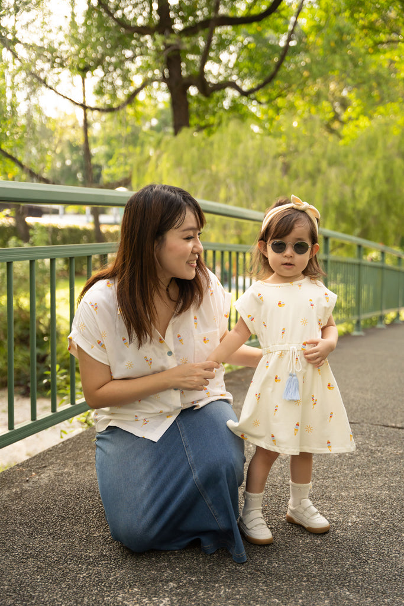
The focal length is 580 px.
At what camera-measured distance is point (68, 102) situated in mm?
8992

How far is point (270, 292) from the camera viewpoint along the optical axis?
2.06m

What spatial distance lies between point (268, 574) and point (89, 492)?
899 mm

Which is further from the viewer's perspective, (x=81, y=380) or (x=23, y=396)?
(x=23, y=396)

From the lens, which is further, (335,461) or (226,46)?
(226,46)

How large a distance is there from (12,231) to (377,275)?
17.2 feet

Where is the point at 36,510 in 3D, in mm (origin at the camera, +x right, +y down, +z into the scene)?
(-623, 782, 2174)

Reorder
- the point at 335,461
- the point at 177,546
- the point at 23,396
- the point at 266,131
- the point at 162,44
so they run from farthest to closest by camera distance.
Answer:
the point at 266,131 → the point at 162,44 → the point at 23,396 → the point at 335,461 → the point at 177,546

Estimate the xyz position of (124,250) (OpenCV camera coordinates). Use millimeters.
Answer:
(-272, -184, 2025)

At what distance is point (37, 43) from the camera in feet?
24.2

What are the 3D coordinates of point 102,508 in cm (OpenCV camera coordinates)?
(-38, 79, 220)

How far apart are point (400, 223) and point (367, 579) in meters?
11.2

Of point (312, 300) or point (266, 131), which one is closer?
point (312, 300)

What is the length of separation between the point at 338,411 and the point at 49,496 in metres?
1.19

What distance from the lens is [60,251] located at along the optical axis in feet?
8.55

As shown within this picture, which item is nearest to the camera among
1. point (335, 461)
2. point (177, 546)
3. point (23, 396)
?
point (177, 546)

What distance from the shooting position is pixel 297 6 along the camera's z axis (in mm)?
12773

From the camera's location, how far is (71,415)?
2791 mm

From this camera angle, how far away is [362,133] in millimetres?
12211

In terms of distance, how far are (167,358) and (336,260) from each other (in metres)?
4.97

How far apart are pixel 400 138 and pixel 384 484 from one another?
10.8 metres

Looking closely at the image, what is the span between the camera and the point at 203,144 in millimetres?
10898

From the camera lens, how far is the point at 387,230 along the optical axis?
11.9m
